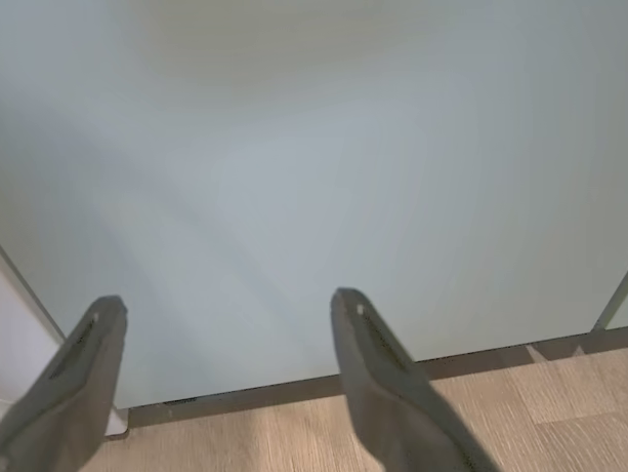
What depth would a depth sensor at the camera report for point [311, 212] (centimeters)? Approximately 29.7cm.
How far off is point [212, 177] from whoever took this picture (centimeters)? Maybe 26.3cm.
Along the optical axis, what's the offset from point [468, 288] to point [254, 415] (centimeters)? About 11.9cm.
